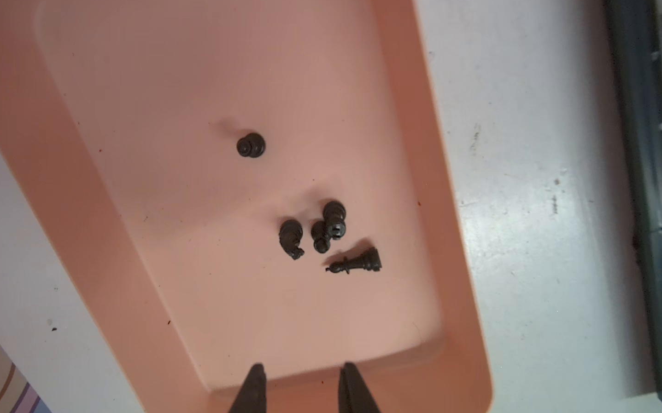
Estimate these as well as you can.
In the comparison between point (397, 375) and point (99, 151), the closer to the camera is point (99, 151).
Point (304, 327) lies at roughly 19.5 cm from the camera.
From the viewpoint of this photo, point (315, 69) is 15.3 cm away.
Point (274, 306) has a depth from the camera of 19.1 cm.
